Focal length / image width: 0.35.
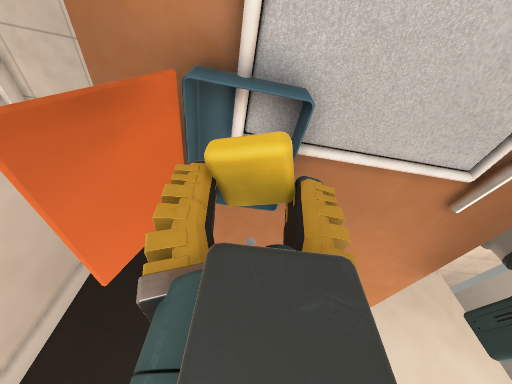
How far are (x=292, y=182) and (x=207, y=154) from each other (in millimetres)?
50

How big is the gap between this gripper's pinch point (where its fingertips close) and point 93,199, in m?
0.13

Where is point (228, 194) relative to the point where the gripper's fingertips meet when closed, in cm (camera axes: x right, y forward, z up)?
(-1.6, -0.7, 0.2)

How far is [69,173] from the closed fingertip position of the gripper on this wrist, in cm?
12.7

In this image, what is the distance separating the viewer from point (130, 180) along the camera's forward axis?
187 mm

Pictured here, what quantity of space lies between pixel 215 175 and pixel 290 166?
42 mm

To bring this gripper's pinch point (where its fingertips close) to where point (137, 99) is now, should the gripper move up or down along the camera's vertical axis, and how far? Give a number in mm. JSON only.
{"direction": "up", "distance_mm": 79}

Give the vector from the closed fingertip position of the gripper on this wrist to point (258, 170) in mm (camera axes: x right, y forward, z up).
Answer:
(3, -24, 15)

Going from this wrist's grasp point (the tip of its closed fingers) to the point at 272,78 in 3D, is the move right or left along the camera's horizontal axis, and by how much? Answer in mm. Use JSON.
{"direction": "right", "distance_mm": 21}

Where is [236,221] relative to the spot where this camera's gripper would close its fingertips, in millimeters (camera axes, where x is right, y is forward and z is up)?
(-41, 297, -60)

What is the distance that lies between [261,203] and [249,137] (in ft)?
0.14

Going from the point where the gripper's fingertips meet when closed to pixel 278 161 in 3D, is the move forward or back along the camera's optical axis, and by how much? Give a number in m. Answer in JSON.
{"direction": "back", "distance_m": 0.030}

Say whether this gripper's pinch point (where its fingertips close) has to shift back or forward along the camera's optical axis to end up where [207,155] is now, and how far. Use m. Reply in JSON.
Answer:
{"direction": "back", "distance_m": 0.026}

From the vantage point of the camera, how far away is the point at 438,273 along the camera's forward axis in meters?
2.11

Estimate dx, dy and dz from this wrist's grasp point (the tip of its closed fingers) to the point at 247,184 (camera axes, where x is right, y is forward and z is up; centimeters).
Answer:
(-0.4, -1.5, 0.8)

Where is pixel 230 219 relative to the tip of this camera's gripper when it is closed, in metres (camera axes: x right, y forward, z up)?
(-0.053, 0.293, -0.055)

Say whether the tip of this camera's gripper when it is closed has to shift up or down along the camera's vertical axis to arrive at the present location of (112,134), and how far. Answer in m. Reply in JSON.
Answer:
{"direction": "up", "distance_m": 0.048}

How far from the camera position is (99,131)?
0.14 m

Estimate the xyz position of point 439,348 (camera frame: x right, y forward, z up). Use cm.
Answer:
(146.9, 158.1, -125.3)

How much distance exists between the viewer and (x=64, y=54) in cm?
87.5
